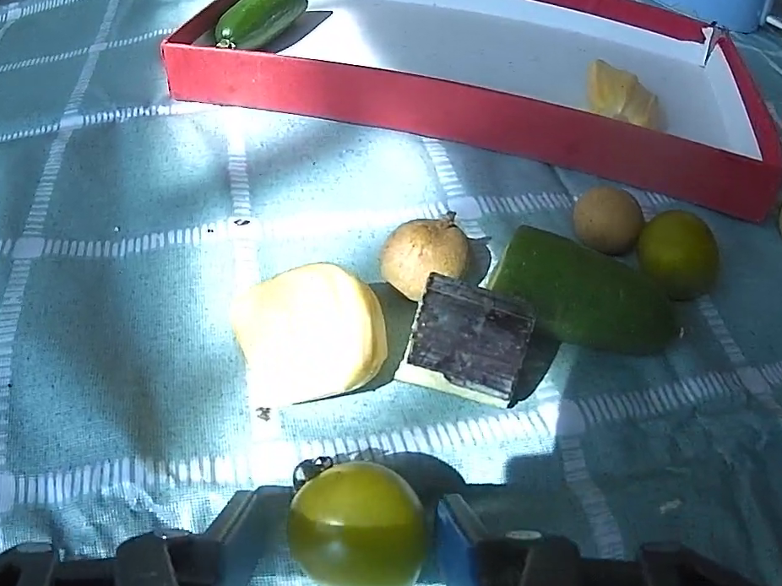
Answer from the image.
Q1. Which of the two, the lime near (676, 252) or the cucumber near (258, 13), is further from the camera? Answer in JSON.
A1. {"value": "cucumber"}

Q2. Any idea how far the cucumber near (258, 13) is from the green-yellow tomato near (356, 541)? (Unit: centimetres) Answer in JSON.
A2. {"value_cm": 30}

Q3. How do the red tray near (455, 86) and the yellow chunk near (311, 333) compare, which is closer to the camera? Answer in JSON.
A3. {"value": "yellow chunk"}

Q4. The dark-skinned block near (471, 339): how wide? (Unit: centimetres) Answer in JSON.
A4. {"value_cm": 3}

